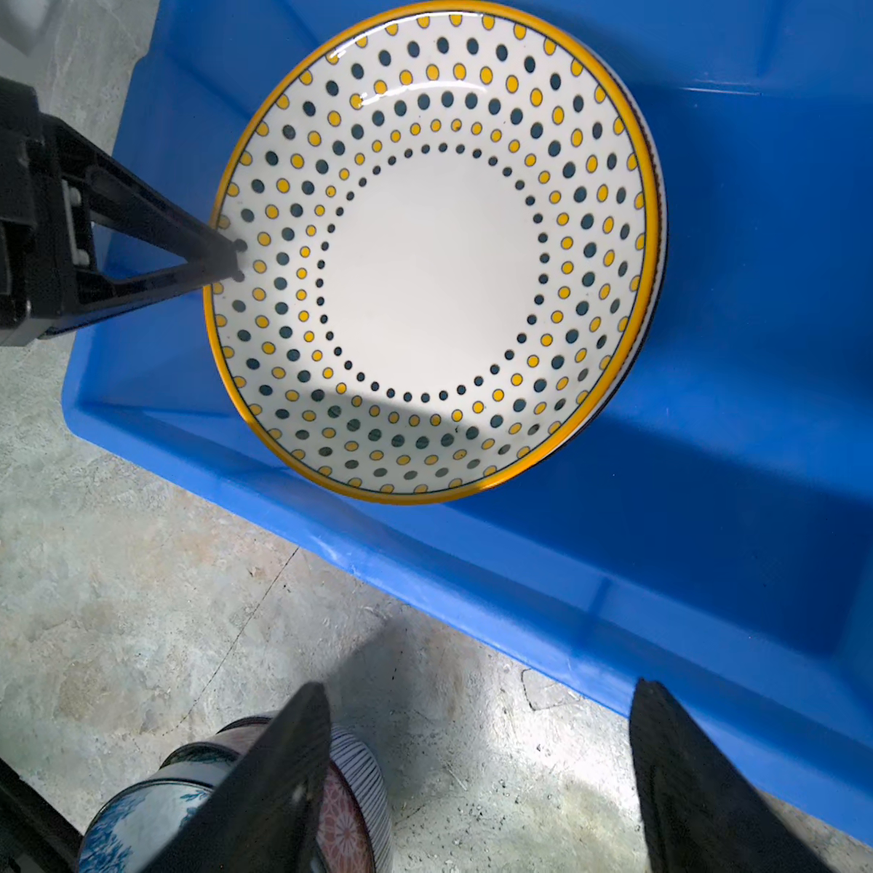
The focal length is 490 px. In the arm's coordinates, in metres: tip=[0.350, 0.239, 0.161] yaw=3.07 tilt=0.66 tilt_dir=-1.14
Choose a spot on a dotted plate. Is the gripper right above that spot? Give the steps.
Dotted plate: at (440, 201)
Going straight down, the gripper lands at: (539, 627)
Error right in the image ~ -0.057 m
Error up in the image ~ 0.166 m
Image right, in the arm's axes = (cos(yaw), sin(yaw)) = (cos(3.07), sin(3.07)) = (-0.997, 0.072)
Image up, in the arm's axes = (-sin(yaw), cos(yaw)) = (-0.072, -0.997)
Move = error right * image right + error up * image up = -0.057 * (-0.997, 0.072) + 0.166 * (-0.072, -0.997) = (0.045, -0.170) m
Goal = tip + move = (0.350, 0.239) + (0.045, -0.170) = (0.395, 0.069) m
Length of the move = sqrt(0.045**2 + (-0.170)**2) = 0.176 m
Lined up (within 0.02 m)? 0.176 >= 0.02, so no
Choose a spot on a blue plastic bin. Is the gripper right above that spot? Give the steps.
Blue plastic bin: at (862, 553)
Going straight down, the gripper lands at: (539, 627)
Error right in the image ~ 0.112 m
Error up in the image ~ 0.014 m
Image right, in the arm's axes = (cos(yaw), sin(yaw)) = (cos(3.07), sin(3.07)) = (-0.997, 0.072)
Image up, in the arm's axes = (-sin(yaw), cos(yaw)) = (-0.072, -0.997)
Move = error right * image right + error up * image up = 0.112 * (-0.997, 0.072) + 0.014 * (-0.072, -0.997) = (-0.113, -0.006) m
Goal = tip + move = (0.350, 0.239) + (-0.113, -0.006) = (0.237, 0.233) m
Length of the move = sqrt((-0.113)**2 + (-0.006)**2) = 0.113 m
Lined up (within 0.02 m)? 0.113 >= 0.02, so no
